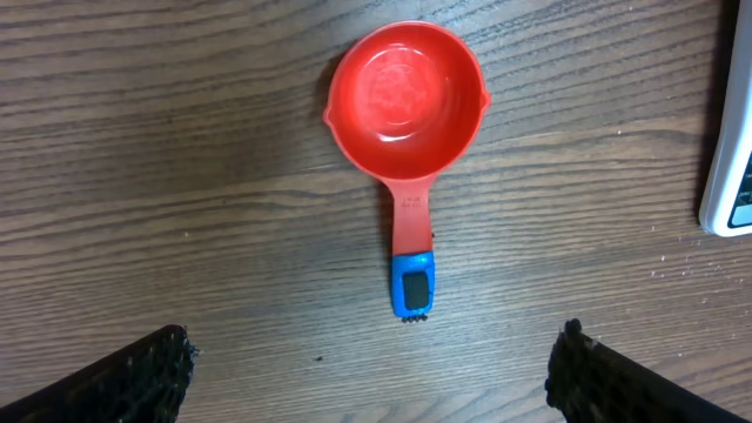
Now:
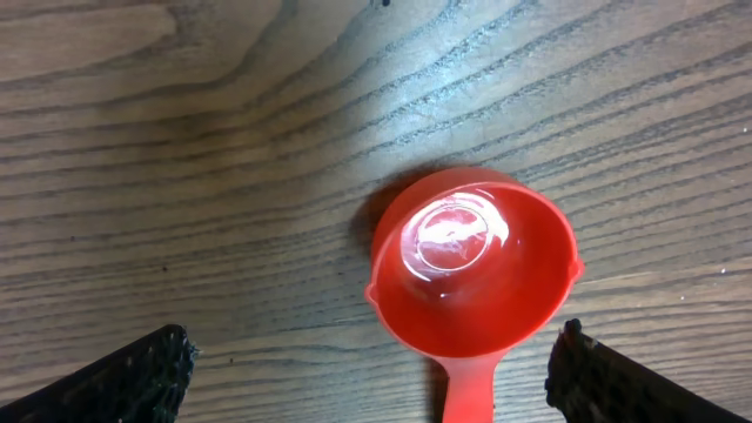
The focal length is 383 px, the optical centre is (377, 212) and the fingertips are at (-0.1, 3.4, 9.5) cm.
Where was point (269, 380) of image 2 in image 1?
[255, 221]
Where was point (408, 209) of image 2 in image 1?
[358, 51]
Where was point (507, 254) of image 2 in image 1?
[436, 92]
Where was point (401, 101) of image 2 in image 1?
out of view
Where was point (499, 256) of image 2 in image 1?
[431, 95]
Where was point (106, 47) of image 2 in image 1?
out of view
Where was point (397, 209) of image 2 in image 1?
[350, 58]
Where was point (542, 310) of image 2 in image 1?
[464, 135]
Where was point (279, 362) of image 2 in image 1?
[262, 205]
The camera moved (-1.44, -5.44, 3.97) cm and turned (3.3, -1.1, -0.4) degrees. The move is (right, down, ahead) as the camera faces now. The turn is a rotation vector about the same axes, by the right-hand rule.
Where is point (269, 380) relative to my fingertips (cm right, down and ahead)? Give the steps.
In image 1: (255, 221)
Lens distortion: small
With the camera's turn undone = (255, 221) rotated by (-3.3, 1.1, 0.4) degrees = (263, 242)
Parallax in y = 242 − 380 = -138 px
Pixels from centre = 242 − 212 = 30 px
Depth = (focal length × move down − pixels from centre × move ahead) ÷ parallax = (383 × (-5.44) − 30 × 3.97) ÷ (-138) = (-2083.52 − 119.1) ÷ (-138) = -2202.62 ÷ (-138) = 16.0 cm
Right of the camera = (x − centre x) × depth ÷ focal length = (269 − 377) × 16.0 ÷ 383 = -4.5 cm
Down from the camera = (y − centre y) × depth ÷ focal length = (380 − 212) × 16.0 ÷ 383 = 7.0 cm
Offset = (right, down, depth) − fingertips = (-4.5, 7.0, 16.0) − (-0.1, 3.4, 9.5) = (-4.4, 3.6, 6.5) cm
Between the fingers? no
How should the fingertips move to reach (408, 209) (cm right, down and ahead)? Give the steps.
In image 1: (358, 51)
Lens distortion: small
With the camera's turn undone = (358, 51) rotated by (-3.3, 1.1, 0.4) degrees = (367, 76)
Parallax in y = 76 − 209 = -133 px
Pixels from centre = 76 − 212 = -136 px
Depth = (focal length × move down − pixels from centre × move ahead) ÷ parallax = (383 × (-5.44) − (-136) × 3.97) ÷ (-133) = (-2083.52 − (-539.92)) ÷ (-133) = -1543.6 ÷ (-133) = 11.6 cm
Right of the camera = (x − centre x) × depth ÷ focal length = (408 − 377) × 11.6 ÷ 383 = 0.9 cm
Down from the camera = (y − centre y) × depth ÷ focal length = (209 − 212) × 11.6 ÷ 383 = -0.1 cm
Offset = (right, down, depth) − fingertips = (0.9, -0.1, 11.6) − (-0.1, 3.4, 9.5) = (1.0, -3.5, 2.1) cm
Between the fingers? no
